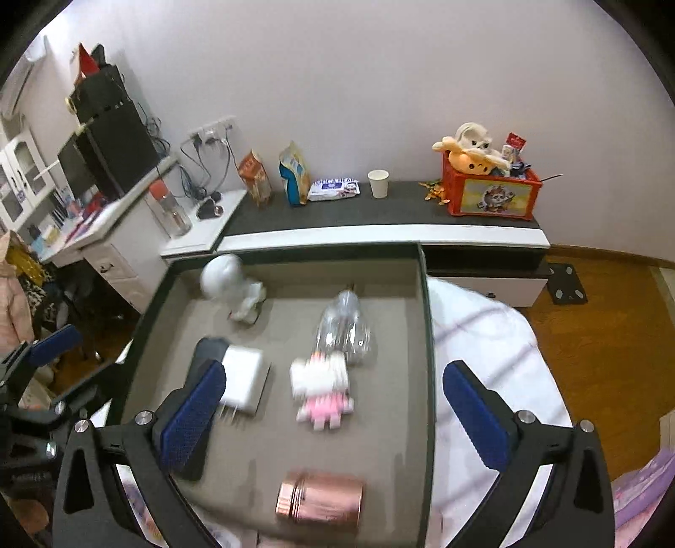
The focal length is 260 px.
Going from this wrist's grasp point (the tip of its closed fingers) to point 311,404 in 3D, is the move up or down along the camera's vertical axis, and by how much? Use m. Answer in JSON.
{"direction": "down", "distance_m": 0.050}

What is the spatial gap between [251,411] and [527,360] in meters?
0.247

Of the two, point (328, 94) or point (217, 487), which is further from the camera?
point (328, 94)

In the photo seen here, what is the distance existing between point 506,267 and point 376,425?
0.812 metres

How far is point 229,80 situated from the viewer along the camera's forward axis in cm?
67.5

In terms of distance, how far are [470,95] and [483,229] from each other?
1.600 feet

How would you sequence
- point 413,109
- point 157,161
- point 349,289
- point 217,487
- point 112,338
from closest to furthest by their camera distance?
point 217,487 → point 349,289 → point 413,109 → point 157,161 → point 112,338

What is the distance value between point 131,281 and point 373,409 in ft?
3.538

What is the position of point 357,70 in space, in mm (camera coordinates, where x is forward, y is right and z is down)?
(633, 83, -725)

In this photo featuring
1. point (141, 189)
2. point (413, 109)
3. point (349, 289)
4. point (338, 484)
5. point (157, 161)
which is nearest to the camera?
point (338, 484)

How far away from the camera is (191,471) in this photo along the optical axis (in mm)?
162

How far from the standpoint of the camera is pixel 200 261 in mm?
269

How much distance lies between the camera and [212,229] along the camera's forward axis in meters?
0.920

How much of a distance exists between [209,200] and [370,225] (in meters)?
0.714

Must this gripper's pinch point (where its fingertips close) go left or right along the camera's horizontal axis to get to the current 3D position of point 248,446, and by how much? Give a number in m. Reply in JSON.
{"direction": "left", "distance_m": 0.073}

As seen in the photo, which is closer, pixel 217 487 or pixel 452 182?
pixel 217 487

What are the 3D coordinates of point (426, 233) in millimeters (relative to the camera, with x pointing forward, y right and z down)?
(747, 285, -169)

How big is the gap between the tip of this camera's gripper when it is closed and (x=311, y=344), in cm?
11.0

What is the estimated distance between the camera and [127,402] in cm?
18.5

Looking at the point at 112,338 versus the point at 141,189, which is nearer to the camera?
the point at 141,189

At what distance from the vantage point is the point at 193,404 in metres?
0.077

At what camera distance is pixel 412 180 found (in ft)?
3.109

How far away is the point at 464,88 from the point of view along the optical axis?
1.969 ft

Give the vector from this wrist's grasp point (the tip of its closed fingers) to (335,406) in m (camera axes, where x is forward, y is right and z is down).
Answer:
(0.048, 0.001, 0.049)

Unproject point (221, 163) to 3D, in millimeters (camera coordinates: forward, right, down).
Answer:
(968, -487, -548)

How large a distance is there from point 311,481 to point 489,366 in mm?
166

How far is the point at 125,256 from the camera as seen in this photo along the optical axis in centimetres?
74.2
